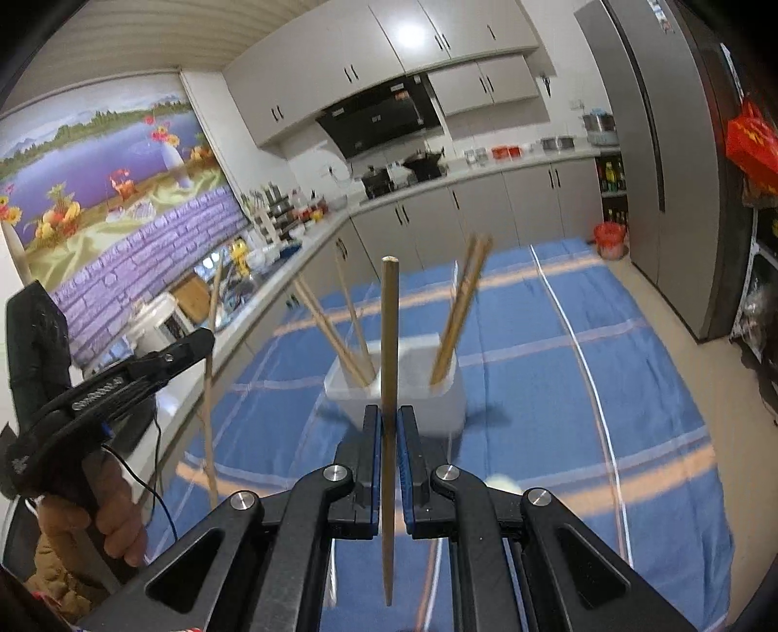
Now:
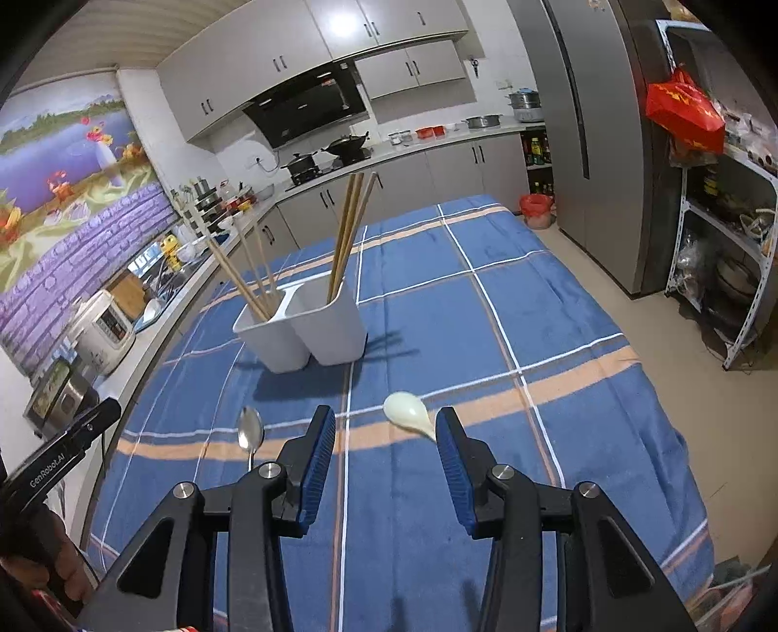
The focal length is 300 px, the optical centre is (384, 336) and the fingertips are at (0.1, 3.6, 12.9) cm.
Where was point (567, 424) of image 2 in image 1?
[647, 523]
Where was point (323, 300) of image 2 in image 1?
[428, 373]
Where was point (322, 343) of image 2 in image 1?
[422, 412]
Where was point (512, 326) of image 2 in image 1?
[611, 411]
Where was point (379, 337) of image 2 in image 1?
[479, 408]
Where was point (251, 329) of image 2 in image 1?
[345, 392]
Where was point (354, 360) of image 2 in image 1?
[453, 436]
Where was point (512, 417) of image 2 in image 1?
[602, 512]
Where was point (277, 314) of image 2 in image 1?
[376, 381]
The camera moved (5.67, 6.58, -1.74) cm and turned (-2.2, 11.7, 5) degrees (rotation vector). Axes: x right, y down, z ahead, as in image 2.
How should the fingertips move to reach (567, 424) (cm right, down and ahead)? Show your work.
In image 1: (647, 523)
Lens distortion: too large to triangulate
Depth by eye ≈ 21.7 cm
Right of the camera ≈ 15.9 cm
Down from the camera ≈ 7.7 cm
From the fingertips = (right, down, depth) - fingertips = (15.9, 7.7, 21.7) - (0.1, 3.6, 12.9) = (15.8, 4.1, 8.8) cm
Between the fingers? no
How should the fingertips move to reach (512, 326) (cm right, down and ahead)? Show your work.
In image 1: (611, 411)
Lens distortion: too large to triangulate
Depth by eye ≈ 32.3 cm
Right of the camera ≈ 14.7 cm
Down from the camera ≈ -1.1 cm
From the fingertips = (right, down, depth) - fingertips = (14.7, -1.1, 32.3) - (0.1, 3.6, 12.9) = (14.6, -4.7, 19.4) cm
Between the fingers? no
